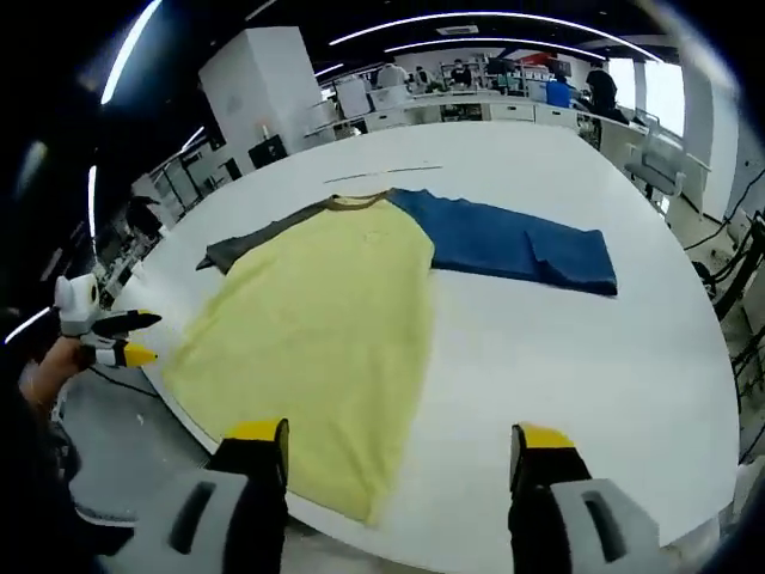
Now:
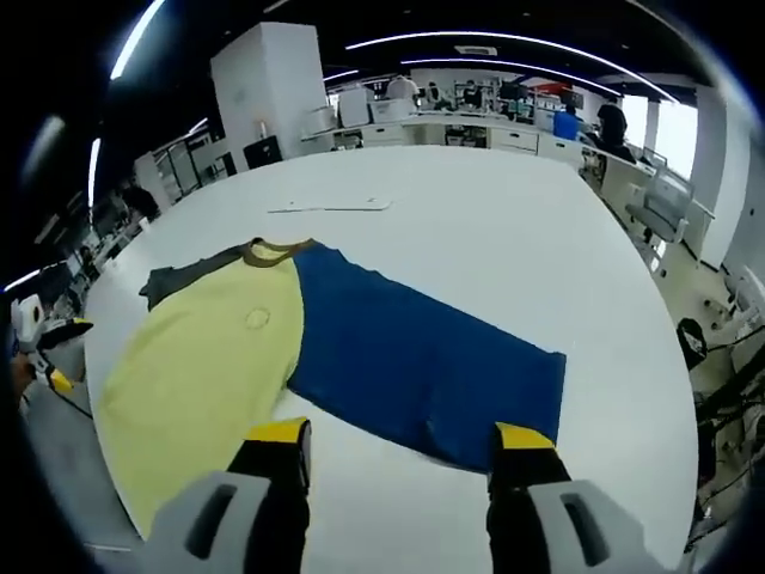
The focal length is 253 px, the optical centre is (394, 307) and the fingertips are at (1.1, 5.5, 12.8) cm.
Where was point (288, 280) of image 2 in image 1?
[392, 211]
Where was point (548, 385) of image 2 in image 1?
[597, 249]
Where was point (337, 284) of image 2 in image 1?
[437, 209]
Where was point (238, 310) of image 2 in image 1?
[347, 238]
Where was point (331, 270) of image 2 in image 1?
[427, 203]
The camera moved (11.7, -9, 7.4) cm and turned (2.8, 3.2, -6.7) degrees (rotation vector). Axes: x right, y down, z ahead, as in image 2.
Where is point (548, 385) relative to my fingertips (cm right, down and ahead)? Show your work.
Match in image 1: (597, 249)
Lens distortion: too large to triangulate
Estimated depth ~ 16.0 cm
Right of the camera ~ 11.7 cm
Down from the camera ~ 6.0 cm
From the fingertips = (right, down, depth) - fingertips = (11.7, 6.0, 16.0) - (1.1, 5.5, 12.8) = (10.6, 0.5, 3.2) cm
Between the fingers? no
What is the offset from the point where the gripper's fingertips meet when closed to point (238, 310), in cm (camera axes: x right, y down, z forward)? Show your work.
Match in image 1: (347, 238)
Lens distortion: too large to triangulate
Estimated depth ~ 25.8 cm
Right of the camera ~ -18.4 cm
Down from the camera ~ 0.4 cm
From the fingertips = (right, down, depth) - fingertips = (-18.4, 0.4, 25.8) - (1.1, 5.5, 12.8) = (-19.5, -5.1, 13.0) cm
Between the fingers? no
